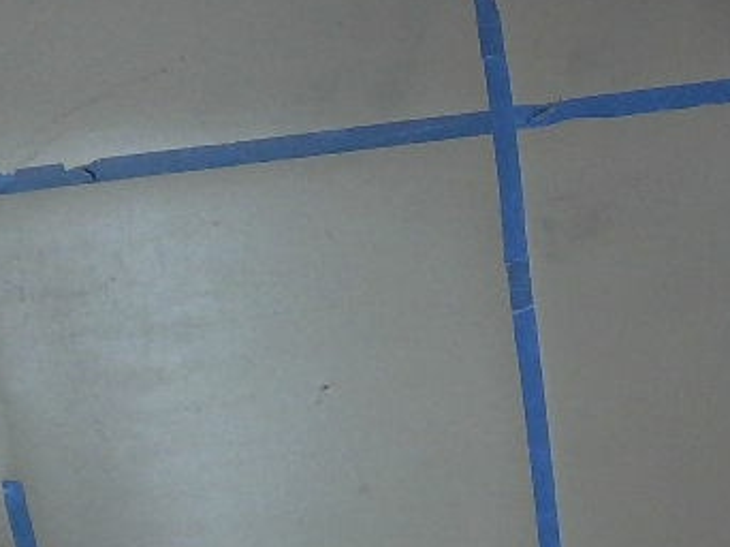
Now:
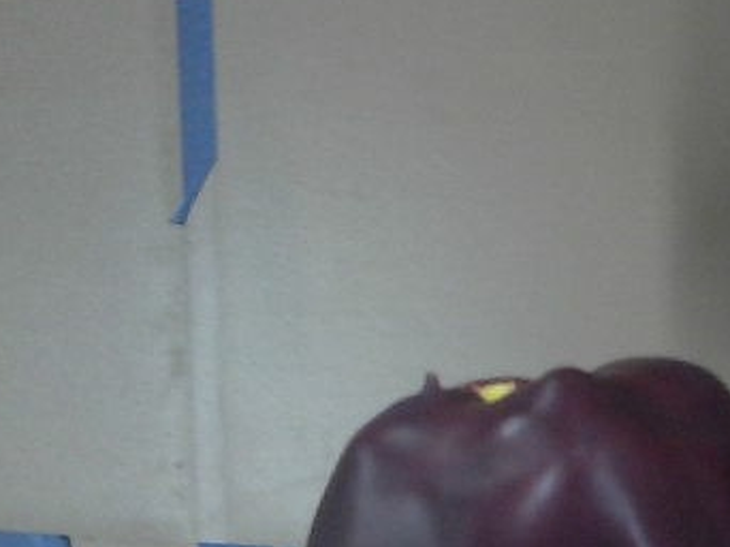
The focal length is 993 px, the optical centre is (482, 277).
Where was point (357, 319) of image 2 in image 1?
[4, 2]
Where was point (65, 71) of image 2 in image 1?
out of view
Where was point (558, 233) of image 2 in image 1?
out of view
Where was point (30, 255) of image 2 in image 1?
out of view
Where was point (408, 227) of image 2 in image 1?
out of view
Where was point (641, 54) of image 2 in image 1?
out of view
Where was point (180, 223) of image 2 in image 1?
out of view
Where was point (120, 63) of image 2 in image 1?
out of view
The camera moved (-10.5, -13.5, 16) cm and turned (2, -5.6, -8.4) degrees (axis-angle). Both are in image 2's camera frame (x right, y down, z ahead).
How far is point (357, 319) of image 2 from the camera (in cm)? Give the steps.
Match in image 1: (4, 2)
Lens distortion: small
Without the rotation = (4, 2) rotated by (-2, 5.6, 8.4) degrees = (162, -8)
Disparity in y = -8 - 319 = -327 px
Pixels from centre = -8 - 277 = -285 px
Depth = (focal length * move down - pixels from centre * move ahead) / disparity = (993 * (-13.5) - (-285) * 16) / (-327) = (-13405.5 - (-4560)) / (-327) = -8845.5 / (-327) = 27.1 cm
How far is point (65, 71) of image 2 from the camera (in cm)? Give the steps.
Match in image 1: out of view, so can't triangulate
Depth: about 26.8 cm
